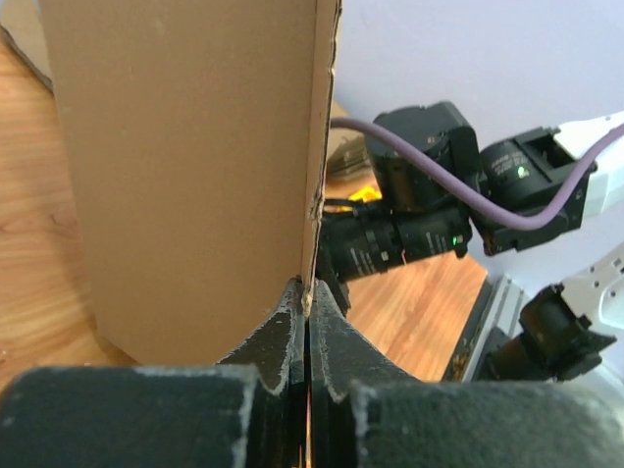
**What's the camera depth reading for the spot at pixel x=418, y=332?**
54.0 cm

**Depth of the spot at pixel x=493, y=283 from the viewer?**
79.8 cm

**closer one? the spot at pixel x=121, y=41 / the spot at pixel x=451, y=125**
The spot at pixel x=121, y=41

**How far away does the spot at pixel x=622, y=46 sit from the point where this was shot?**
63.6 cm

